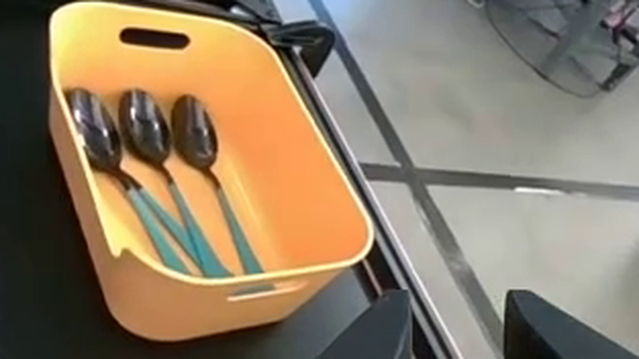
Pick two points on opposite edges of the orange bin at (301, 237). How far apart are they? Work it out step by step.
Physical span: about 21.1 cm
Edge pixels: (154, 8), (258, 326)
Span in pixels = sqrt((258 - 154)^2 + (326 - 8)^2) = 335 px
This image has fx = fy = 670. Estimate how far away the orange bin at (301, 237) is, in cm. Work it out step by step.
Distance = focal length * physical span / span in pixels = 670 * 21.1 / 335 = 42.2 cm
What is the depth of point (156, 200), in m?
0.422
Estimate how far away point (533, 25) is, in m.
3.610
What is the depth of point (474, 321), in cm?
181.1
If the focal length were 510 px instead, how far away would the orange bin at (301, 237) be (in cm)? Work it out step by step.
Distance = focal length * physical span / span in pixels = 510 * 21.1 / 335 = 32.1 cm
